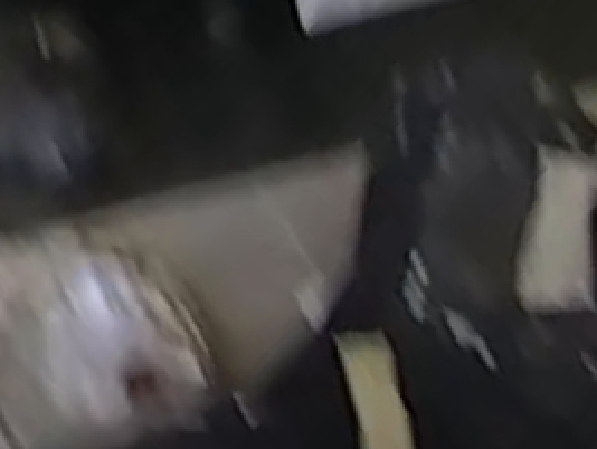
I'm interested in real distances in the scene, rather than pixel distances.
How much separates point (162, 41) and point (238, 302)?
0.198m

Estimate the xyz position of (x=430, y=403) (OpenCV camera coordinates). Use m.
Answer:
(0.069, 0.094, 0.751)

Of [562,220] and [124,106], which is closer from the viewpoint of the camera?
[562,220]

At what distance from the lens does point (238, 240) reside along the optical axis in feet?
3.409

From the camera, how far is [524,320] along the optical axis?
76.1cm

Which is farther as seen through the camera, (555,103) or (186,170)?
(186,170)

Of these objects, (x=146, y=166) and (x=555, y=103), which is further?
(x=146, y=166)

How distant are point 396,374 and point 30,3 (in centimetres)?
41.6

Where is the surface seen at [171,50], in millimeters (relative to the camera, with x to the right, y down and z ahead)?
(-92, -126, 1015)

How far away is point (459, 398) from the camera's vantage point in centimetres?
75.1

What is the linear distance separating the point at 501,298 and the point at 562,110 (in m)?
0.121

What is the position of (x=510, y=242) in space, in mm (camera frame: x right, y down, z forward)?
(114, 10, 772)

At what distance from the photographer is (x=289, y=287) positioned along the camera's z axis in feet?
3.428

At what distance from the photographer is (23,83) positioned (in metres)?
1.013

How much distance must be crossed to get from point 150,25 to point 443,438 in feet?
1.338

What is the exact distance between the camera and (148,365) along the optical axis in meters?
1.015

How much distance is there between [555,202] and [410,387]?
13.0cm

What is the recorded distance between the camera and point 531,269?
76.9cm

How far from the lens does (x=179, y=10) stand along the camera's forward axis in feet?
3.295

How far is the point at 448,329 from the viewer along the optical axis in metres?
0.758

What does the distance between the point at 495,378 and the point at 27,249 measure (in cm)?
38.7
